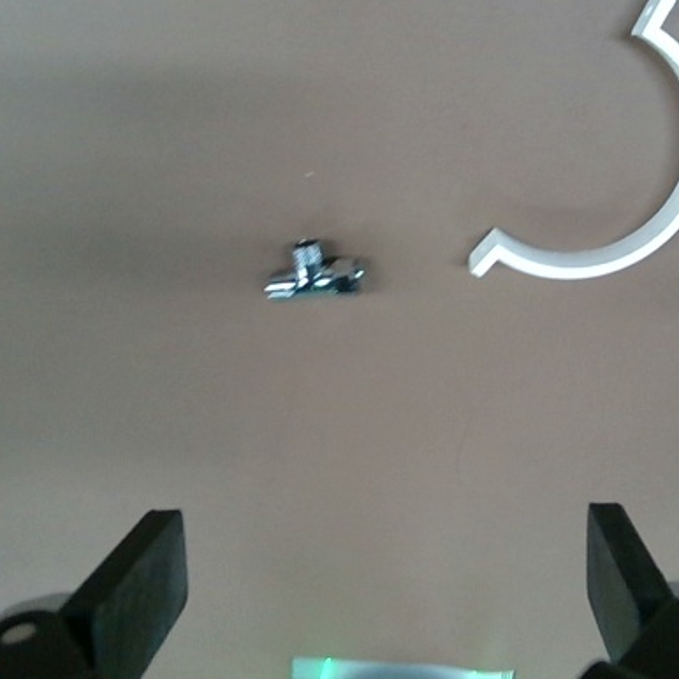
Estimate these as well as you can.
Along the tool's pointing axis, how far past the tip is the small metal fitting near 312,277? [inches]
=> About 10.7 inches
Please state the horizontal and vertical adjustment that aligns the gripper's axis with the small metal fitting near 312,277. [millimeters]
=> Left: 67 millimeters and up: 30 millimeters
